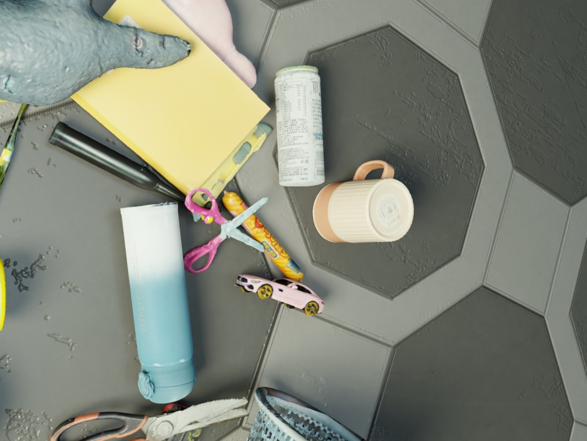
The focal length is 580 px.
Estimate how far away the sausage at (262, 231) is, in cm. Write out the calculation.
Opposite edges: (225, 193), (300, 281)
Real size across the line of sight ~ 14.7 cm
Size in the image = sqrt((300 - 225)**2 + (281 - 193)**2) = 116 px
Depth = focal length * real size / size in the image = 580 * 14.7 / 116 = 73.5 cm
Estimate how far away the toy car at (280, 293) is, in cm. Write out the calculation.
Opposite edges: (238, 275), (324, 306)
Real size across the line of sight ~ 11.5 cm
Size in the image = sqrt((324 - 238)**2 + (306 - 275)**2) = 91 px
Depth = focal length * real size / size in the image = 580 * 11.5 / 91 = 73.3 cm
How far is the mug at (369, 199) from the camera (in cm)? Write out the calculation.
Opposite edges: (313, 203), (413, 203)
Real size across the line of sight ~ 13.1 cm
Size in the image = 413 - 313 = 100 px
Depth = focal length * real size / size in the image = 580 * 13.1 / 100 = 76.0 cm
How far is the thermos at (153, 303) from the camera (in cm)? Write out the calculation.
Opposite edges: (149, 205), (169, 402)
Real size across the line of sight ~ 22.2 cm
Size in the image = sqrt((169 - 149)**2 + (402 - 205)**2) = 198 px
Depth = focal length * real size / size in the image = 580 * 22.2 / 198 = 65.0 cm
